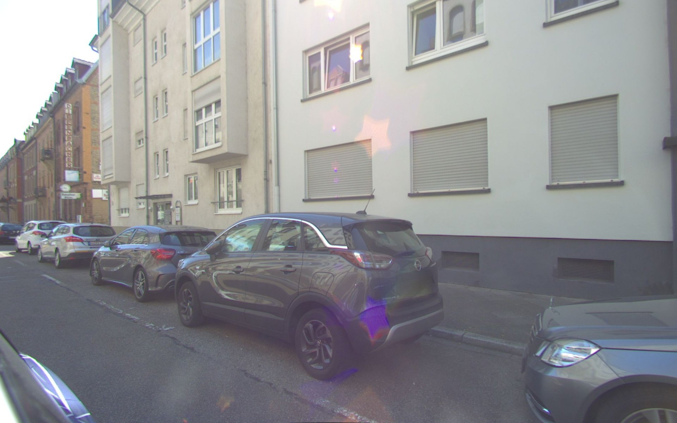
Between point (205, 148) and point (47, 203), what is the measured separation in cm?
3722

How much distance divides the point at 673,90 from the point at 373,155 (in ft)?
17.2

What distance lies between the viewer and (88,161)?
27523 mm

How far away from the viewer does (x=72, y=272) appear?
35.5 feet

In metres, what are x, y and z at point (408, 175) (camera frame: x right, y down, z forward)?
(1.69, -0.76, 7.92)

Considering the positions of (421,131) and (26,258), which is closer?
(421,131)

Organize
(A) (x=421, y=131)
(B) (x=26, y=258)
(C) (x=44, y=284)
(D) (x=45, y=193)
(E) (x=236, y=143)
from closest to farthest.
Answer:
(A) (x=421, y=131) < (C) (x=44, y=284) < (E) (x=236, y=143) < (B) (x=26, y=258) < (D) (x=45, y=193)

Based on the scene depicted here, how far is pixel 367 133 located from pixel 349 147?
0.71 meters

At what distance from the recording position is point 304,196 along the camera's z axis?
1002 centimetres

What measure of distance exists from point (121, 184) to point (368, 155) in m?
17.1

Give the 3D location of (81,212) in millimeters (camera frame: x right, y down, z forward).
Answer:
(-19742, 140, 27645)

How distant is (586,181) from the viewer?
5904mm

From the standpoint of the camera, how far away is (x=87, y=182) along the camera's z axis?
27466 millimetres

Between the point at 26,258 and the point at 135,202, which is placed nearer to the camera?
the point at 26,258

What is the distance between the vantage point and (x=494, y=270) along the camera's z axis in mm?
6732

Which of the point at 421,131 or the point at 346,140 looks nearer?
the point at 421,131

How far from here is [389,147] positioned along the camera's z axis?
8.19 meters

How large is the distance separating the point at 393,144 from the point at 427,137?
2.61ft

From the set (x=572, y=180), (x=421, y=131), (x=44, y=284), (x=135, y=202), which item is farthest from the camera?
(x=135, y=202)

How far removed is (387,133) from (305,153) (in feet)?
8.96

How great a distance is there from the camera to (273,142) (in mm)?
10904

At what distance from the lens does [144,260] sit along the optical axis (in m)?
6.49

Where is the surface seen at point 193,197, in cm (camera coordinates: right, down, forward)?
(-589, -53, 1479)
